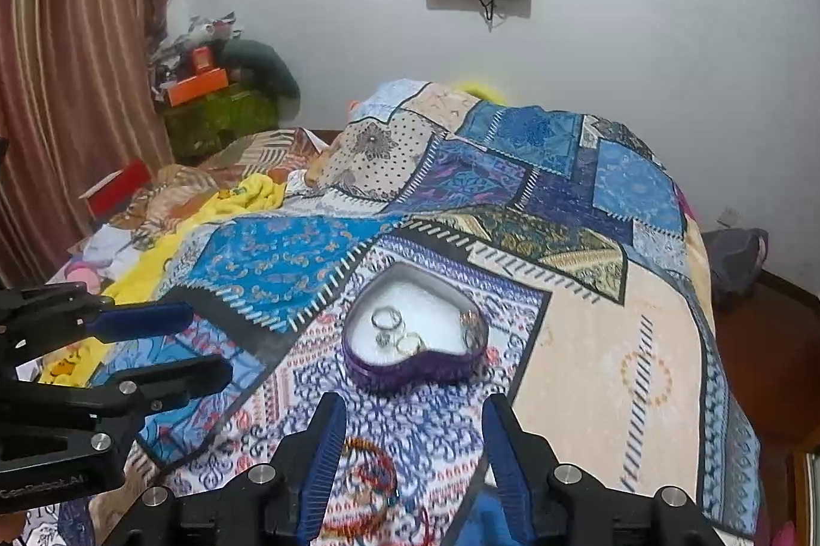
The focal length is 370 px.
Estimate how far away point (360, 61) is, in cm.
138.3
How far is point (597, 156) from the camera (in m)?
0.65
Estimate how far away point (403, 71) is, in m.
1.36
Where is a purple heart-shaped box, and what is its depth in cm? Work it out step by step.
Pixel: (433, 310)
Opposite edges: (342, 335), (482, 313)
Size in the image = √((482 − 342)² + (335 − 313)²) = 142 px
True size ≈ 10.1 cm
Distance = focal length × true size ÷ size in the image = 370 × 10.1 ÷ 142 = 26.3 cm
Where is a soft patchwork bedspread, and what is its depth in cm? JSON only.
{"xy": [409, 178], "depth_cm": 64.4}
